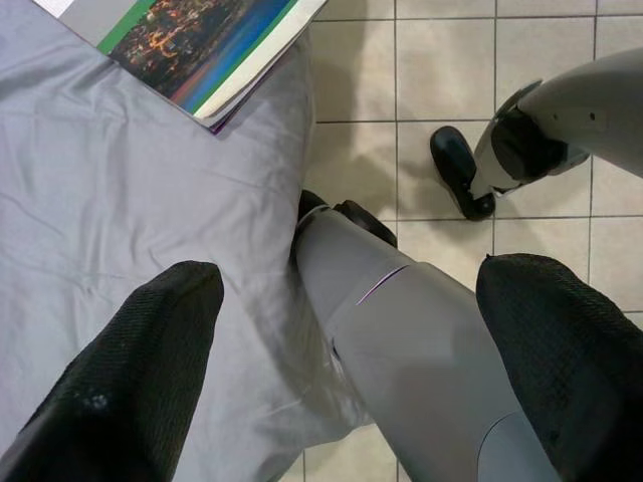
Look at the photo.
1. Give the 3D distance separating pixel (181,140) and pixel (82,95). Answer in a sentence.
I get 7.1 cm.
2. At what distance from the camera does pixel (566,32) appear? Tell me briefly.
About 79.0 cm.
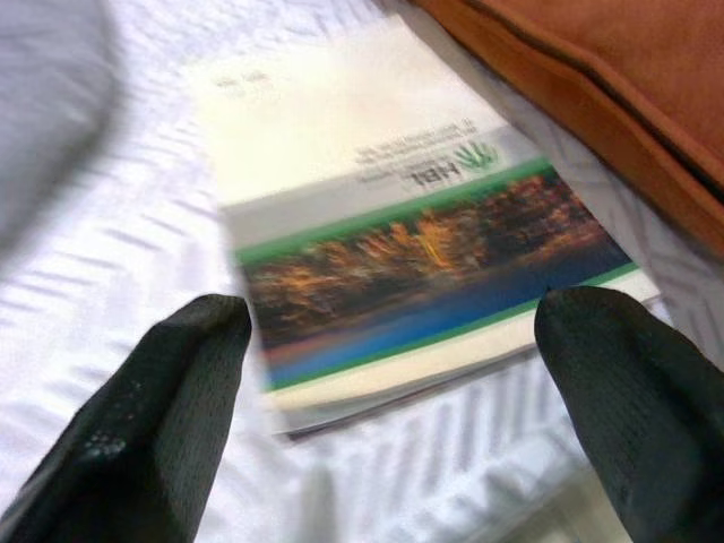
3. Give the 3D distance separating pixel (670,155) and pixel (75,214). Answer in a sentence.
I get 31.5 cm.
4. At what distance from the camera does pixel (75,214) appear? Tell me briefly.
About 26.5 cm.
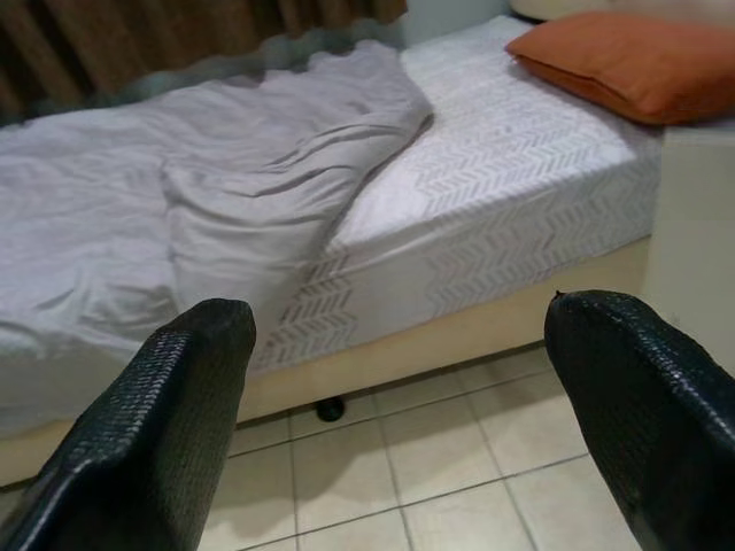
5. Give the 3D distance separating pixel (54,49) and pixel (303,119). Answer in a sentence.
I get 76.8 cm.
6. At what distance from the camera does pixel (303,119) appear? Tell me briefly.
About 107.4 cm.
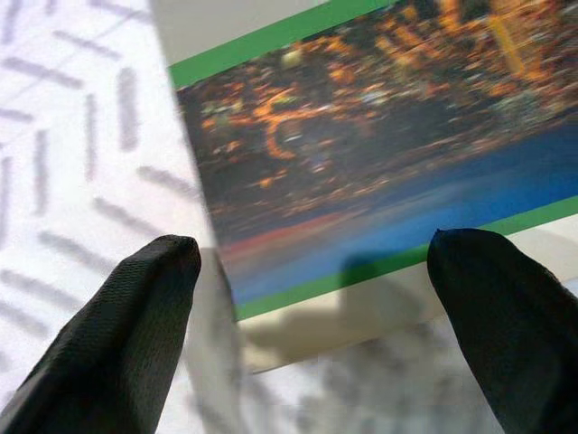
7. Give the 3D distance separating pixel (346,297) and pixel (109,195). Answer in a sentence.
I get 8.9 cm.
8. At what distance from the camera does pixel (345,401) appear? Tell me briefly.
About 10.4 cm.
